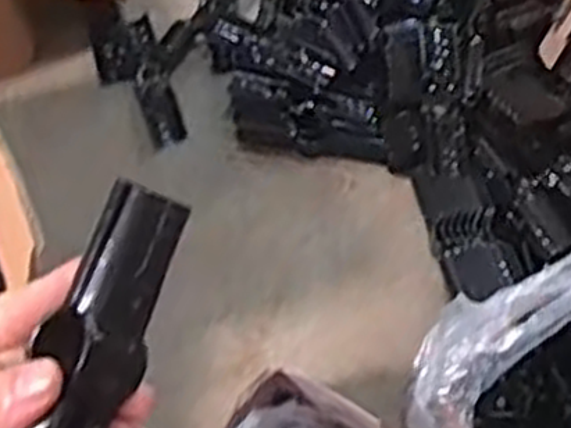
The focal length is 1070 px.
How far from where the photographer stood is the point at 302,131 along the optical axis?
0.94m

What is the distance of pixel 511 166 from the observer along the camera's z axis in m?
0.90

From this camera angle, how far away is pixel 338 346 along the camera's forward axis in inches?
35.16

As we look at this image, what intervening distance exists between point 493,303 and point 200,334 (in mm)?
249

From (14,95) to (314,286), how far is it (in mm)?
329

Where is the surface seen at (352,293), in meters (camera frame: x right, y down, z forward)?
(0.056, 0.067, 0.913)

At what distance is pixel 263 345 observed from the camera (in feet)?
2.93

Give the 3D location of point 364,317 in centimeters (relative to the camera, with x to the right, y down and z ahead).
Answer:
(6.6, 8.7, 90.4)

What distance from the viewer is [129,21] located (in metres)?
0.99

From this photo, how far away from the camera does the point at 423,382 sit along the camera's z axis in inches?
31.31

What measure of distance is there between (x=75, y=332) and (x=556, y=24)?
647 mm

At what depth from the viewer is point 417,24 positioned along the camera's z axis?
93.5cm

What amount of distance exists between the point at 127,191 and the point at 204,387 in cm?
51.3

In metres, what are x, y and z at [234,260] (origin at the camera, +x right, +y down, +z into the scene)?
(-0.045, 0.040, 0.920)

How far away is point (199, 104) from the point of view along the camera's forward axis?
95.8 centimetres

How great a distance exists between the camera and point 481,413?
0.80m

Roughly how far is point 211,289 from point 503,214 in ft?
0.83
